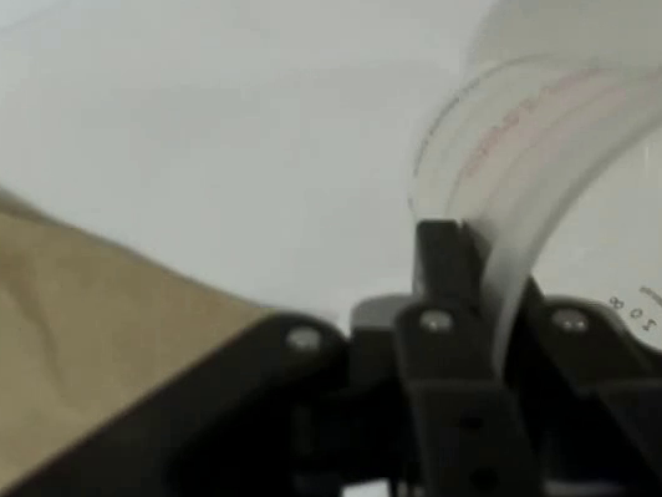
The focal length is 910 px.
Query: which of the surface at (66, 283) and the surface at (75, 481) does the camera see from farther away
Result: the surface at (66, 283)
Query: which of the surface at (594, 378) and the surface at (64, 319) does the camera see from farther away
Result: the surface at (64, 319)
Query: which of the surface at (421, 21) and the surface at (311, 321) does the camera see from farther away
Result: the surface at (421, 21)
Query: camera to the surface at (507, 47) distance pls
No need to be exact.
Result: 0.27 meters
Query: If I drew a straight line from the surface at (594, 378) to the surface at (64, 319), how long would it be? No need to be exact.
Result: 0.20 meters
Query: What is the distance between the surface at (507, 47) and the surface at (421, 21), measured point to point? No need to be exact.
Result: 0.03 meters
